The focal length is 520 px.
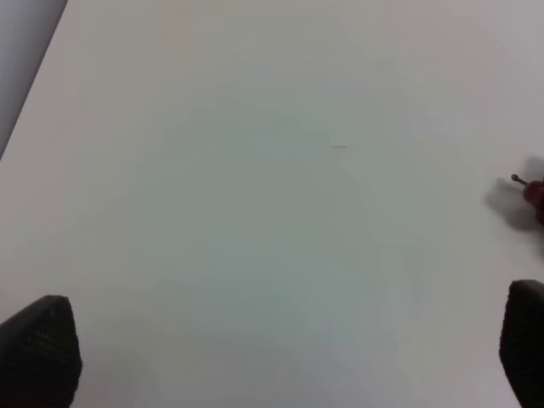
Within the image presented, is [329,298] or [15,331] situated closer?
[15,331]

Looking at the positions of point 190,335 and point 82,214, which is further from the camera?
point 82,214

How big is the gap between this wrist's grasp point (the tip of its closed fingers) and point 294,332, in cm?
24.9

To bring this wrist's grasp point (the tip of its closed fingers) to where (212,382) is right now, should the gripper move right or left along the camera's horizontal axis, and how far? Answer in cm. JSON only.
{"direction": "left", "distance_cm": 4.4}

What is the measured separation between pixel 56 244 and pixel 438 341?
11.42 inches

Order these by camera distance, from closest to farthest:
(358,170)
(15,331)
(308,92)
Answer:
(15,331) → (358,170) → (308,92)

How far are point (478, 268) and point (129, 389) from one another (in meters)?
0.260

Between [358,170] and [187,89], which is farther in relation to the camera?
[187,89]

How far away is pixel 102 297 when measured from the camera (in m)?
0.378

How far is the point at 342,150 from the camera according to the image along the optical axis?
44.7cm

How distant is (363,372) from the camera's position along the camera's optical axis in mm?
347

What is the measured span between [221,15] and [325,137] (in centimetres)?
19.3

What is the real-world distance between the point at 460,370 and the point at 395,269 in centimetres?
8.0

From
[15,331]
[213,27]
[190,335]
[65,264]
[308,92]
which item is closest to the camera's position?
[15,331]

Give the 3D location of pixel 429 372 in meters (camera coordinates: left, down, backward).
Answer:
(-0.103, 0.111, -0.346)

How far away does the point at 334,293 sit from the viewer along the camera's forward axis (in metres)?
0.377

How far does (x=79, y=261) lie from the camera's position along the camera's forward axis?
0.394 metres

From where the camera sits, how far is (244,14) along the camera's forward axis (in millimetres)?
546

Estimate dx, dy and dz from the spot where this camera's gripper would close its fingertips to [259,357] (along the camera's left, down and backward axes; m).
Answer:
(0.014, 0.075, -0.233)

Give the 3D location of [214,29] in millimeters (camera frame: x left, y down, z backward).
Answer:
(61, -180, -534)

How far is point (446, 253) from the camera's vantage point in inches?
15.48

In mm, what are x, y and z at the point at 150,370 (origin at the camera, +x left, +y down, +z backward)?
(83, 110, -350)

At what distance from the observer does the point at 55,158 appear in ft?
1.469

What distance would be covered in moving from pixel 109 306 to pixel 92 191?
0.342ft

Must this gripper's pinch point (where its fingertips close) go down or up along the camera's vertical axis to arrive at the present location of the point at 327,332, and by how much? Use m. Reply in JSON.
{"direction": "down", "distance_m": 0.061}

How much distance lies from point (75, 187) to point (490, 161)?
13.64 inches

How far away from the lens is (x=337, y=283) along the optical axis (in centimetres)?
38.1
